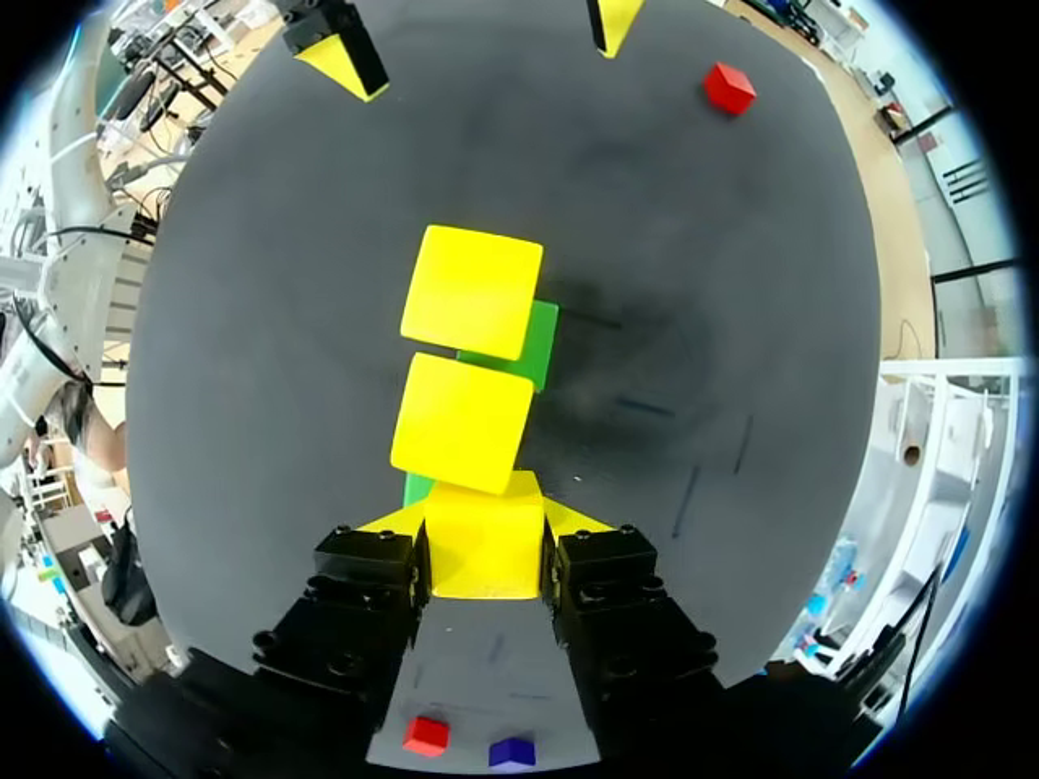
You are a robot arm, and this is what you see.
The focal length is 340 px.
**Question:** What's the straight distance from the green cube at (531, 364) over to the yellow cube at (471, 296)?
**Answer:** 1.1 in

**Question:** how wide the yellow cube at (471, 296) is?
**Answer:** 1.2 in

